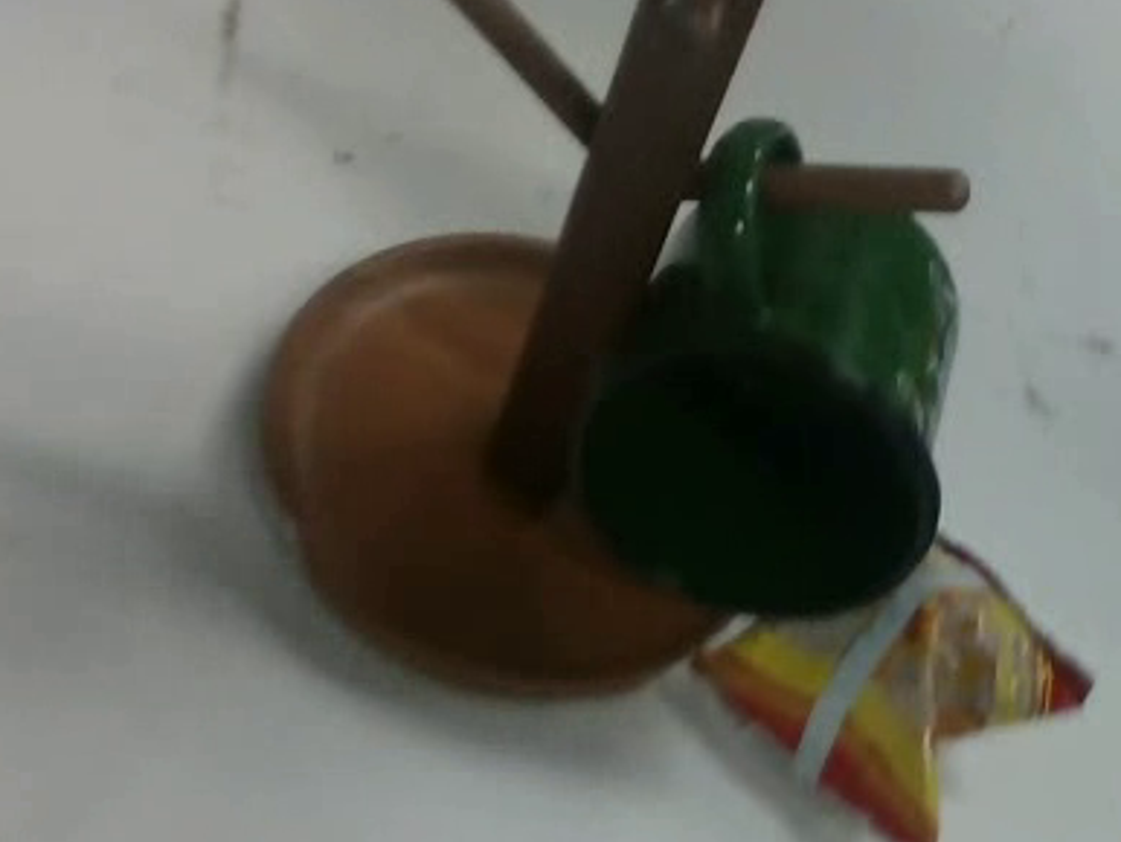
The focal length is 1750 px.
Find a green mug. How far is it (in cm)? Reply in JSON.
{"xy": [753, 457], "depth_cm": 46.5}
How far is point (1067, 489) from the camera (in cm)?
58.6
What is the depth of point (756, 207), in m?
0.390
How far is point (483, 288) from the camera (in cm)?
52.1
